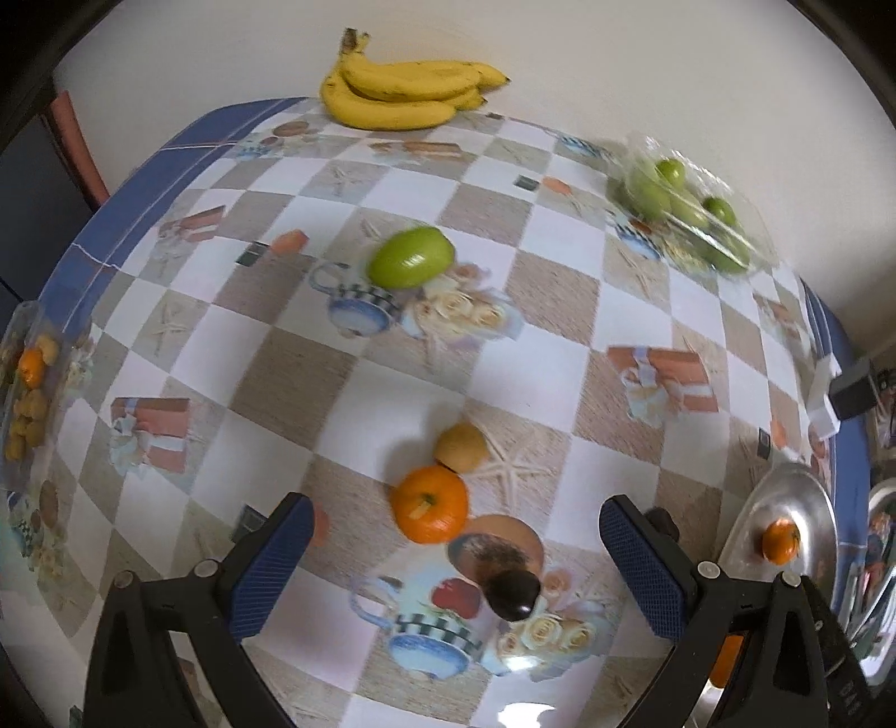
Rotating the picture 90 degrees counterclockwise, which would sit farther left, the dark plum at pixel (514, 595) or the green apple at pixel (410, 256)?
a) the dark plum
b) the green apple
b

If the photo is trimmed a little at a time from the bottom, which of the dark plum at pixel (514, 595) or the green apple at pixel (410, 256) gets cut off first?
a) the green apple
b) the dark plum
b

